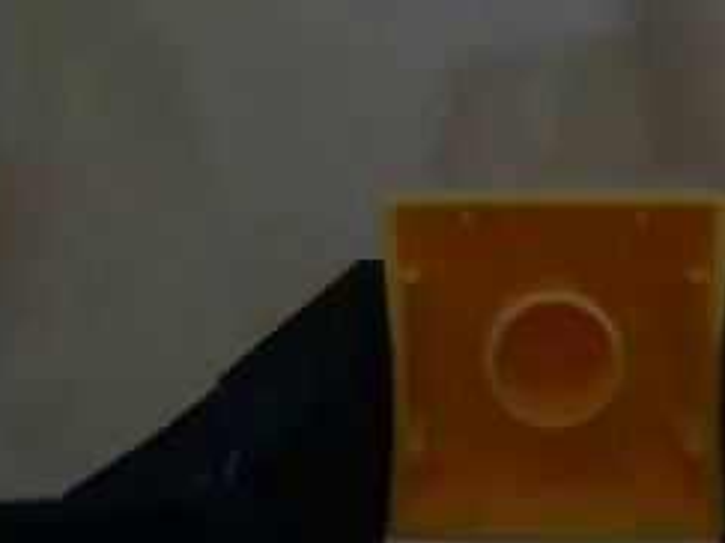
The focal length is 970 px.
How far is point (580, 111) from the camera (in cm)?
18.7
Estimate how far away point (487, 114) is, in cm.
18.6
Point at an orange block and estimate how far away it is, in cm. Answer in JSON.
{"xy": [553, 296], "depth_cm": 8.5}
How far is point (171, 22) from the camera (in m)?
0.19
